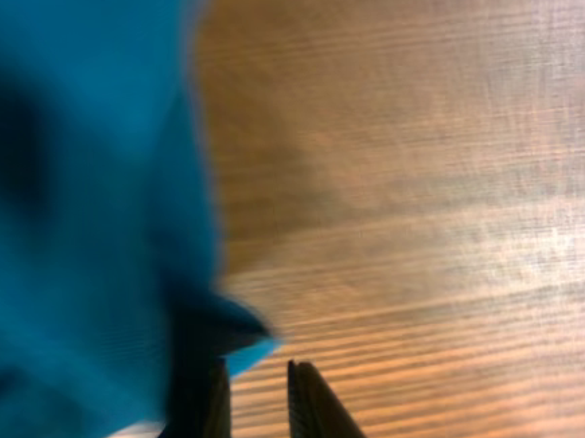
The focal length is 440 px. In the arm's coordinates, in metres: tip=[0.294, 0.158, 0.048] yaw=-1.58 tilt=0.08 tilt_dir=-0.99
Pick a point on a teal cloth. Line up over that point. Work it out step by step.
Teal cloth: at (28, 223)
Spot straight below the gripper: (257, 255)
Error right in the image ≈ -0.076 m
Error up in the image ≈ 0.013 m
Image right, in the arm's axes = (cos(yaw), sin(yaw)) = (cos(-1.58), sin(-1.58)) = (-0.009, -1.000)
Image up, in the arm's axes = (-sin(yaw), cos(yaw)) = (1.000, -0.009)
Move = error right × image right + error up × image up = -0.076 × (-0.009, -1.000) + 0.013 × (1.000, -0.009) = (0.014, 0.076) m
Target = tip + move = (0.294, 0.158) + (0.014, 0.076) = (0.308, 0.234) m
Length of the move = √(0.014² + 0.076²) = 0.077 m
Already lined up (within 0.02 m)? 0.077 ≥ 0.02, so no
